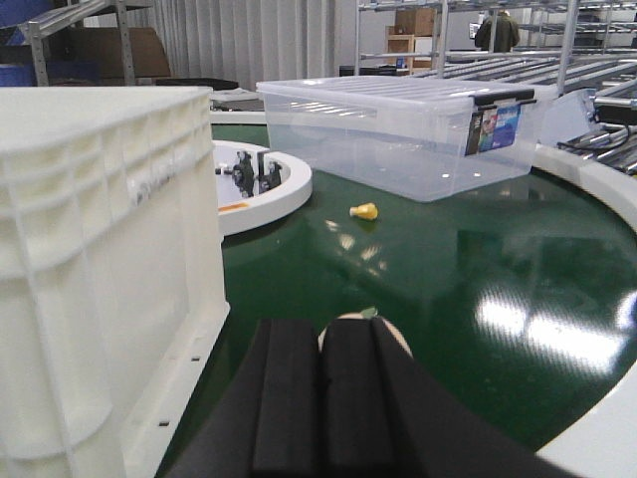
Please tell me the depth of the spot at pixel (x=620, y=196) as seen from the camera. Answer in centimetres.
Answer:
75.8
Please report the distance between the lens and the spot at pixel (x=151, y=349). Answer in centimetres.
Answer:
36.5
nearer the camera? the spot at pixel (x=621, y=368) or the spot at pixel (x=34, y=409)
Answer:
spot at pixel (x=34, y=409)
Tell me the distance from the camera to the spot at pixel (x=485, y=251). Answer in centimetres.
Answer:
65.1
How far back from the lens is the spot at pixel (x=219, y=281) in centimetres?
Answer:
48.9
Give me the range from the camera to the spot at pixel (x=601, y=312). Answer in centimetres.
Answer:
50.4
